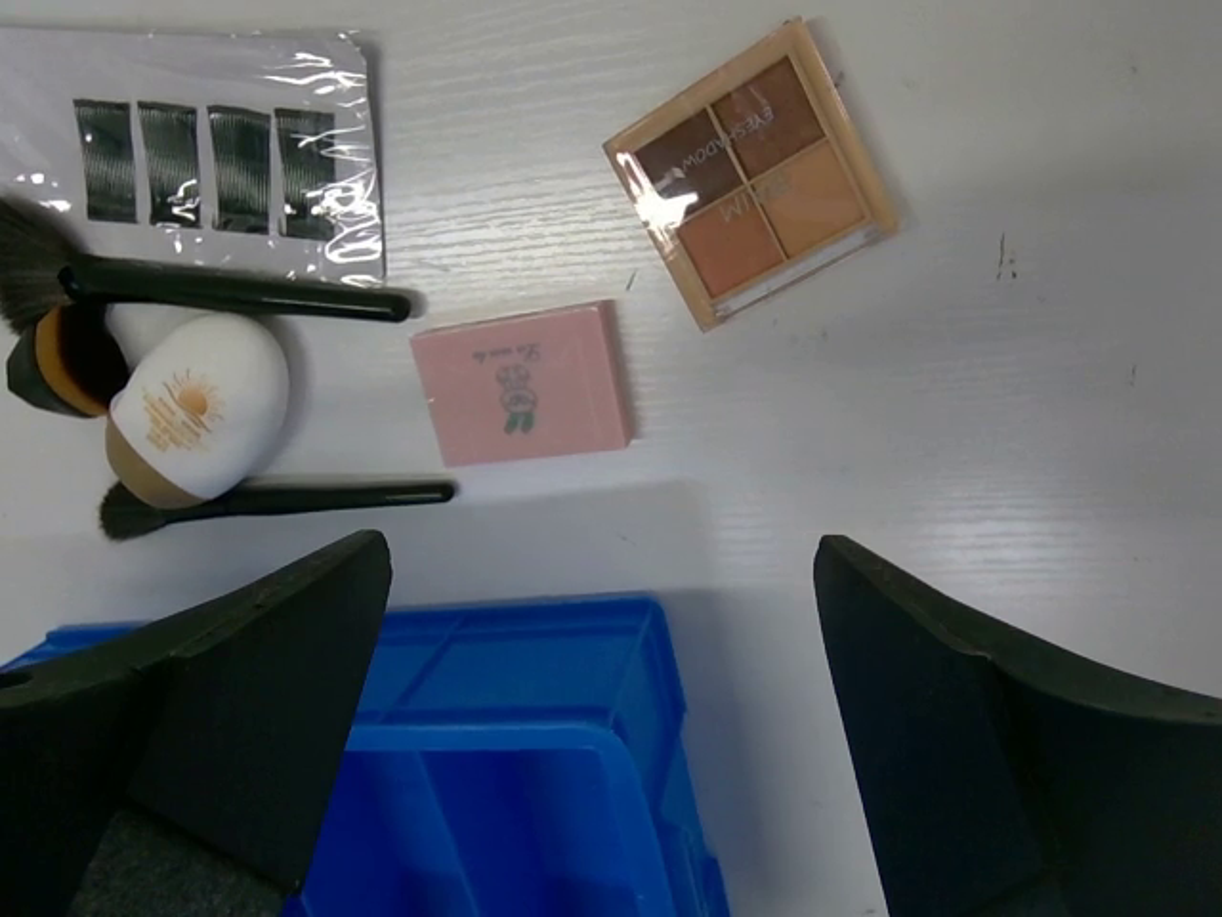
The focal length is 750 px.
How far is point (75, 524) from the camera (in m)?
0.36
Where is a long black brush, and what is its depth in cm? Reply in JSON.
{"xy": [125, 516], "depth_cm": 33.5}
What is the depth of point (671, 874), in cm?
24.0
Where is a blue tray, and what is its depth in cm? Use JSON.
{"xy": [516, 782], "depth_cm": 33.6}
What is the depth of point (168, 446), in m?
0.30
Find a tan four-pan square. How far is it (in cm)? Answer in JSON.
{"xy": [753, 182], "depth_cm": 23.0}
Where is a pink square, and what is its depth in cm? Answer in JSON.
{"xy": [524, 386], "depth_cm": 26.8}
